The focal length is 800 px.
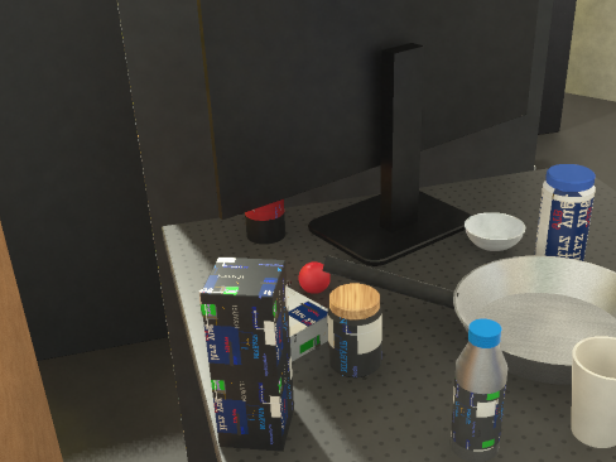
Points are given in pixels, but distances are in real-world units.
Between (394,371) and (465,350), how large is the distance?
0.599 feet

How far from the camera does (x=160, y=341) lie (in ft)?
7.431

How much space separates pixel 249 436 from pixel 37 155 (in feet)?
4.411

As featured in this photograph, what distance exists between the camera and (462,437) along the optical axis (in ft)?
2.569

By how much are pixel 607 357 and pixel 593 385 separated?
0.065 metres

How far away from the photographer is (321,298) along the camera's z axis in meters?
1.071

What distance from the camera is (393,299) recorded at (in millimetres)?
1062

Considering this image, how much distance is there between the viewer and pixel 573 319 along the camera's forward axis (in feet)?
3.272

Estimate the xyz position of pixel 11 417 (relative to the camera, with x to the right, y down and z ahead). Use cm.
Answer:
(-38.1, 24.0, 102.6)

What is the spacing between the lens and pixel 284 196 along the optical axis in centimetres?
109.0

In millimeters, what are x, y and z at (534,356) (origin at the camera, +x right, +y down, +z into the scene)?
(267, 148, 934)

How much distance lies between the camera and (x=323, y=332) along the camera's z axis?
97.2 centimetres

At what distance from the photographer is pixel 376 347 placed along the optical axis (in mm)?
904

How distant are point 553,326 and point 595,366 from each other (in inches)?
6.63

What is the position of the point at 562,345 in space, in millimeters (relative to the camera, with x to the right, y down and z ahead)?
(305, 137, 952)

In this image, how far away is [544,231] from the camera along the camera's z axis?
3.521 feet
